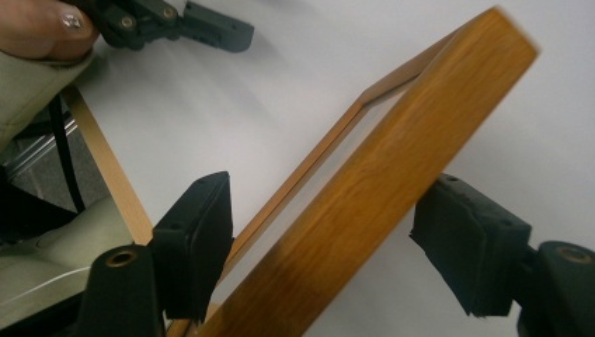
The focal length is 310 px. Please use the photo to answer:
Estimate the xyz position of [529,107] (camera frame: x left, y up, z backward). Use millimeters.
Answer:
(-142, 37, -185)

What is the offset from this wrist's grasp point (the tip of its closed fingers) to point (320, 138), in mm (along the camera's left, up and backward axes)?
(-7, 27, -99)

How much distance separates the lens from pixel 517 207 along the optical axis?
17.3cm

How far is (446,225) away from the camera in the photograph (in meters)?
0.081

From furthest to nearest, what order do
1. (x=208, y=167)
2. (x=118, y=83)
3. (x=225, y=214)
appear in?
(x=118, y=83) → (x=208, y=167) → (x=225, y=214)

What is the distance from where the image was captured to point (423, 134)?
0.280 ft

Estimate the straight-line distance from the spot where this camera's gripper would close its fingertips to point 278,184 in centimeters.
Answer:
10.0

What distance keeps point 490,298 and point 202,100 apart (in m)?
0.225

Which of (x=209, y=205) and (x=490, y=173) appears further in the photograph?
(x=490, y=173)

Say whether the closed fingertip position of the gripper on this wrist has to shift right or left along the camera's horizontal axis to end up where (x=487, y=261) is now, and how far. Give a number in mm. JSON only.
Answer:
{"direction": "right", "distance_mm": 34}

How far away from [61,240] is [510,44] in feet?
1.462

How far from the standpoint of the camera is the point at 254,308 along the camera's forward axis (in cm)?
8.8

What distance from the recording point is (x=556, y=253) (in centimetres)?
6.2

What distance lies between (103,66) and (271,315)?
0.284 m

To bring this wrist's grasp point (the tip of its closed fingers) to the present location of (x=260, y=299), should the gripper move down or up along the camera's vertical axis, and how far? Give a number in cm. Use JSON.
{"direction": "down", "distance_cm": 3.1}

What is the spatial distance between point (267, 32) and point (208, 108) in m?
0.077

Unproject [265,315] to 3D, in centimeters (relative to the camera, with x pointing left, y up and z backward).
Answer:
(0.9, -4.2, -8.8)

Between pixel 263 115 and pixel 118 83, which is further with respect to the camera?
pixel 118 83

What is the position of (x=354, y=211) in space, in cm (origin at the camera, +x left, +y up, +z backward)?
(-1.6, -1.2, -8.6)

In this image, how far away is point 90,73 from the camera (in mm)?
275

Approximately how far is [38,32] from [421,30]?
0.786 ft

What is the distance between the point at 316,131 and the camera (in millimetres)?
213

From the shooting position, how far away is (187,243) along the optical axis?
66 millimetres

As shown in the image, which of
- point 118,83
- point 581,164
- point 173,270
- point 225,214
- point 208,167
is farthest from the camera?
point 118,83

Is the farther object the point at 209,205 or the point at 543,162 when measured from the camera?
the point at 543,162

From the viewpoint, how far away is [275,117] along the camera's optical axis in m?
0.223

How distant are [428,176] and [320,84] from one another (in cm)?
15.0
